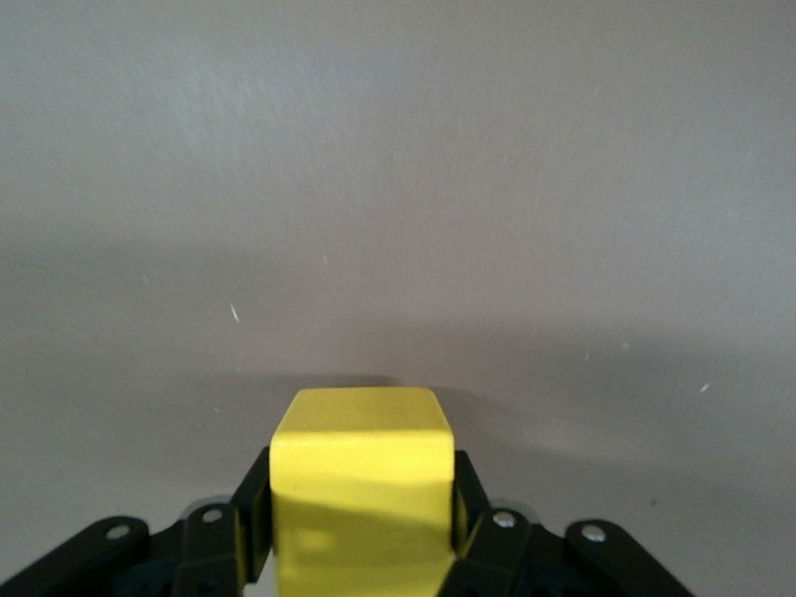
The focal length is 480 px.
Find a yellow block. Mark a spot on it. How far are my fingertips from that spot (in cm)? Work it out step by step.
Where the fingertips would meet: at (369, 475), depth ≈ 16.4 cm
Yellow block: at (361, 454), depth ≈ 13.3 cm
Forward = object depth - fingertip depth = 13.3 - 16.4 = -3.1 cm
Right of the fingertips ≈ 0.0 cm
Down from the fingertips ≈ -1.7 cm
Total distance = sqrt(forward^2 + right^2 + down^2) = sqrt((-3.1)^2 + 0.0^2 + (-1.7)^2) = 3.5 cm
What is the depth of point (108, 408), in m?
0.206
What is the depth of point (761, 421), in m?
0.194
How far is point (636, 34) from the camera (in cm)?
17.5
